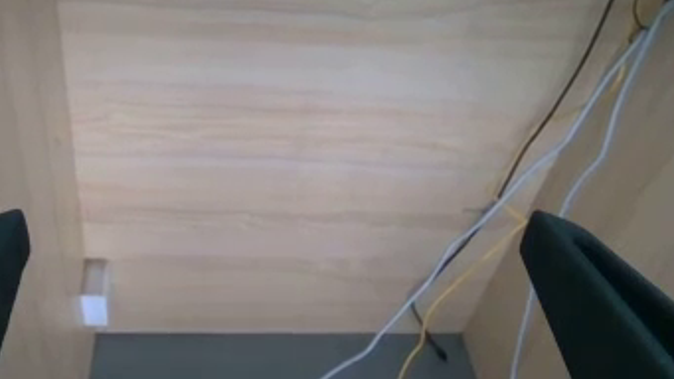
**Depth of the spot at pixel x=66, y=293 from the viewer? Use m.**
About 0.871 meters.

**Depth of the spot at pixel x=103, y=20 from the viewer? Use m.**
About 0.809 meters.

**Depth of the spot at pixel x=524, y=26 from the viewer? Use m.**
About 0.940 meters.

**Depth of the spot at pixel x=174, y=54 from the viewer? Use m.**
About 0.858 meters.

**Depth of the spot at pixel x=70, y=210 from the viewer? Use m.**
About 0.883 meters.

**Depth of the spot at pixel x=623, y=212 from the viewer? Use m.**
About 0.959 meters.

